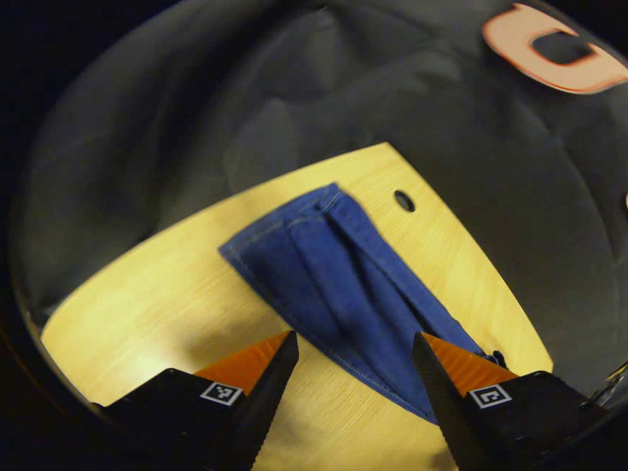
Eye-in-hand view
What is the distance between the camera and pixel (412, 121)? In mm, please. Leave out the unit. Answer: 448
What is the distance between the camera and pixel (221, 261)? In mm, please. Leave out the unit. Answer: 270
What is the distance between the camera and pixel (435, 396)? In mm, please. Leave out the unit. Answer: 78
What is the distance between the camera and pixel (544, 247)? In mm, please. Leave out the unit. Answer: 337
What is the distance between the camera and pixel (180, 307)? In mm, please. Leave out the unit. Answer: 220
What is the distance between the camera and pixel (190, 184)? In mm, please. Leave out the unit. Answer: 784
